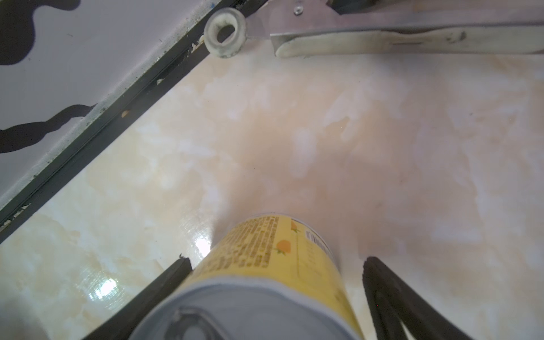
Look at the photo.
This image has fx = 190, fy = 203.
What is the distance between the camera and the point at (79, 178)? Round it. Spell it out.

twelve centimetres

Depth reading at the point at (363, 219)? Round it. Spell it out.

ten centimetres

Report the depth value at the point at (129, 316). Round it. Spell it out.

six centimetres

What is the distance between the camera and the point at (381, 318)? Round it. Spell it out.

eight centimetres

